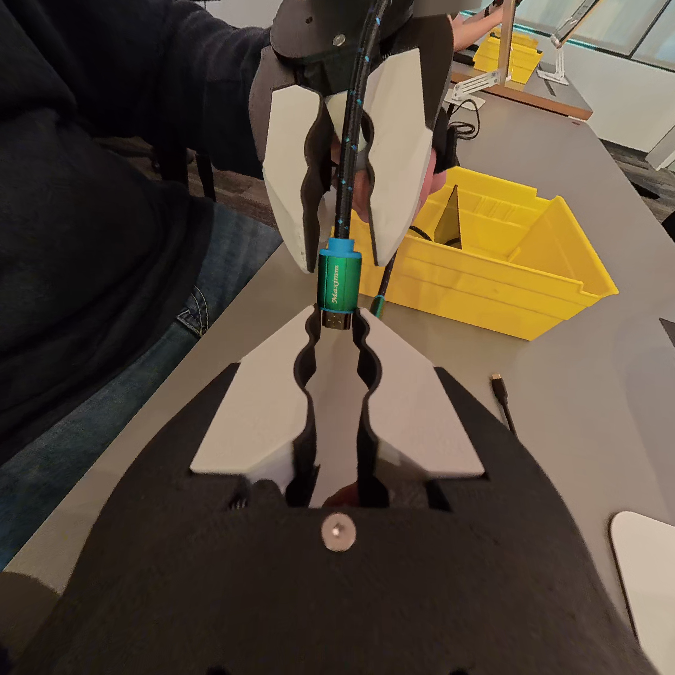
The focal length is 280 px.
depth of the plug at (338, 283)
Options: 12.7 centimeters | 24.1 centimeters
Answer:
12.7 centimeters
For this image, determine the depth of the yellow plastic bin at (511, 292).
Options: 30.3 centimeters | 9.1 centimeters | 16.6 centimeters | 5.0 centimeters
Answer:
30.3 centimeters
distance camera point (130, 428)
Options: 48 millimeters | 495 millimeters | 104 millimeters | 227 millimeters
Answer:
227 millimeters
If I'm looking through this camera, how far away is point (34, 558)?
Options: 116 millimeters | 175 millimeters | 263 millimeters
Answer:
175 millimeters
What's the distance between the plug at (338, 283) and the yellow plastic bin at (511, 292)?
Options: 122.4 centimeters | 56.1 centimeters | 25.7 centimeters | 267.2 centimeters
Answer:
25.7 centimeters
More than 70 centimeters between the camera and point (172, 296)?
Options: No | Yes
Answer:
No
